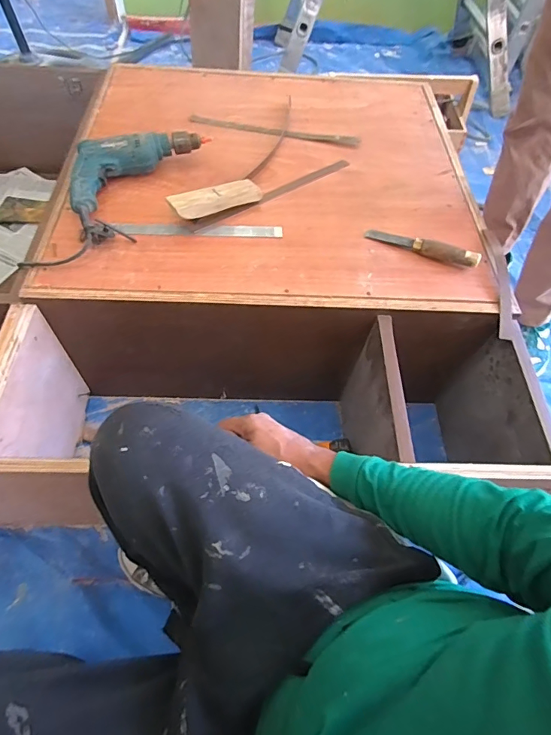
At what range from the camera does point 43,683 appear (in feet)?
1.221

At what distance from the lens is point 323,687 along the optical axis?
34.1 cm

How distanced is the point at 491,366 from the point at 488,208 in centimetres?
52.8

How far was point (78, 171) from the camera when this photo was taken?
0.782 m

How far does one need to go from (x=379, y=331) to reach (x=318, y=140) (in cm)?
51.8

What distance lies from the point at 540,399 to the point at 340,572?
445 mm

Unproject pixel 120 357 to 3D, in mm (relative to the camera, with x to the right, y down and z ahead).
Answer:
(-317, -20, 869)

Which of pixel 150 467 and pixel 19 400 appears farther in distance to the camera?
pixel 19 400

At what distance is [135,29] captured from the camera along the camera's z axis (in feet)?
5.945

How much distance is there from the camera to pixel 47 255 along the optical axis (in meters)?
0.723

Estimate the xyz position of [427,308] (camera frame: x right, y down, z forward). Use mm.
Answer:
(259, -100, 730)

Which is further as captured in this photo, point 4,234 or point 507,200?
point 4,234

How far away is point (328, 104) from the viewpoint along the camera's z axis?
1.027 meters

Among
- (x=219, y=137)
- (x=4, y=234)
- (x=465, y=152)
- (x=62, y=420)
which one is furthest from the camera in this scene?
(x=465, y=152)

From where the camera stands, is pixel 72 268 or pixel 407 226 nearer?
pixel 72 268

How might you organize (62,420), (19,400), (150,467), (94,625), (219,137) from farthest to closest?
(219,137)
(62,420)
(94,625)
(19,400)
(150,467)

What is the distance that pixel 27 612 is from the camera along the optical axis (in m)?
0.740

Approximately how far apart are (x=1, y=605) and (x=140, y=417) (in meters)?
0.599

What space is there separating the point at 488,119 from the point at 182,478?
188.9 cm

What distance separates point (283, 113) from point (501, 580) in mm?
1015

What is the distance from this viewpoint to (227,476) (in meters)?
0.416

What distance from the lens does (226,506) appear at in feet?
1.330

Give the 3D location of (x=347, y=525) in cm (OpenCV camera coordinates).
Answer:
(7.6, 16.7, 45.3)
